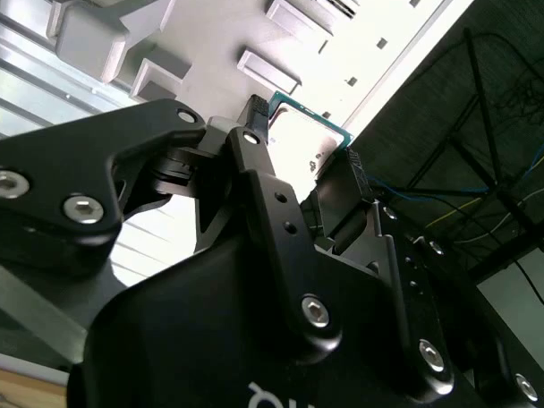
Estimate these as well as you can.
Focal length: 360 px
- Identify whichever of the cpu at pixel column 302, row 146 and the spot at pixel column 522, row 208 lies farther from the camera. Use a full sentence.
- Seen from the camera, of the cpu at pixel column 302, row 146 and the spot at pixel column 522, row 208 the further one is the spot at pixel column 522, row 208.
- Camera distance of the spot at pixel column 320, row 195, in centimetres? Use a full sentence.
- The camera sees the spot at pixel column 320, row 195 at a depth of 15.8 cm.
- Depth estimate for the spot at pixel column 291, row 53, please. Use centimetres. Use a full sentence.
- The distance from the camera to the spot at pixel column 291, row 53 is 30.7 cm.
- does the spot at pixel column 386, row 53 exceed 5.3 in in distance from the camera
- Yes
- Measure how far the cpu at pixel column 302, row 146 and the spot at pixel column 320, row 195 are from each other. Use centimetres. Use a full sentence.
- Measured point to point, the cpu at pixel column 302, row 146 and the spot at pixel column 320, row 195 are 2.3 cm apart.
